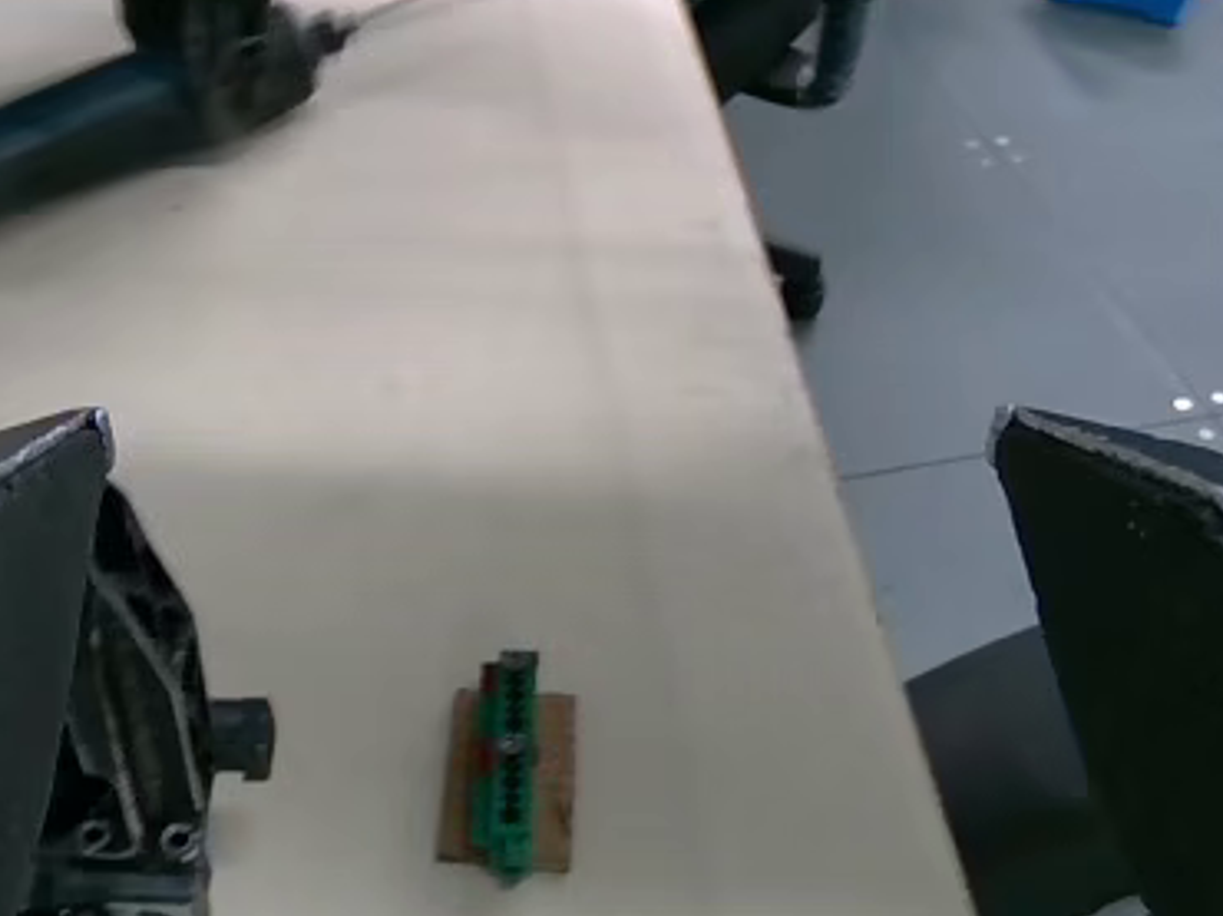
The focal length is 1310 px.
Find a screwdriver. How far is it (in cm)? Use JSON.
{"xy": [127, 117], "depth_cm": 41.4}
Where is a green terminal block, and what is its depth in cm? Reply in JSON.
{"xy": [507, 706], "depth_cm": 27.3}
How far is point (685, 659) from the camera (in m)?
0.297
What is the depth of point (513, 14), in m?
0.496
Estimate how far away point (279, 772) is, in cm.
28.1
